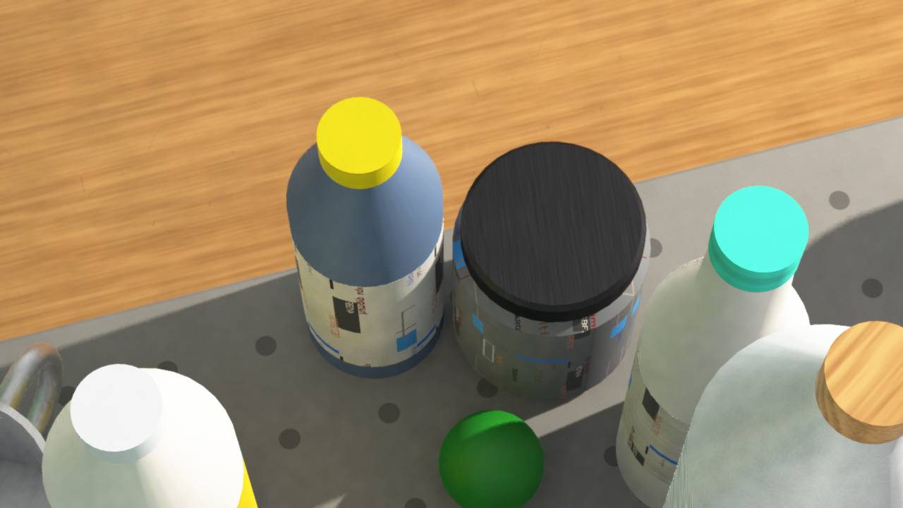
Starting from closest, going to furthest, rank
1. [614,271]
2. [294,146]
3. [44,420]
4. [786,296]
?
1. [786,296]
2. [614,271]
3. [44,420]
4. [294,146]

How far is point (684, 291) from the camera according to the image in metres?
0.741

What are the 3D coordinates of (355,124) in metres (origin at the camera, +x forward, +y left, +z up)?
(0.761, 0.034, 0.046)

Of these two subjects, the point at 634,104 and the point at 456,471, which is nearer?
the point at 456,471

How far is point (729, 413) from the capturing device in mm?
640

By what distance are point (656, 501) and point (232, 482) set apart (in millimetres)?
203

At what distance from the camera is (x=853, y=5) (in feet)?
6.115

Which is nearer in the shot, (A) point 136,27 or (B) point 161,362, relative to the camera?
(B) point 161,362

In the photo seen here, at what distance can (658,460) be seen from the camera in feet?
2.728

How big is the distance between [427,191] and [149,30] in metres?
1.100

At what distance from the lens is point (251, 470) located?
2.932 feet

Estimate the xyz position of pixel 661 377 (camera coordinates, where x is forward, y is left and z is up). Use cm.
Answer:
(76.2, -7.4, -4.4)

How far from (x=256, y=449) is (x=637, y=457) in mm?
161

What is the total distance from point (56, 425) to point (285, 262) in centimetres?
101.6

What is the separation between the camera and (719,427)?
64.2 centimetres

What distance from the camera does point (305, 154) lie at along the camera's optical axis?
0.810 m

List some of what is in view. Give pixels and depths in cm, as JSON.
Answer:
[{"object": "ball", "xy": [491, 461], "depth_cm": 85.1}]

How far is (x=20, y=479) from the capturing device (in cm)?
88.8
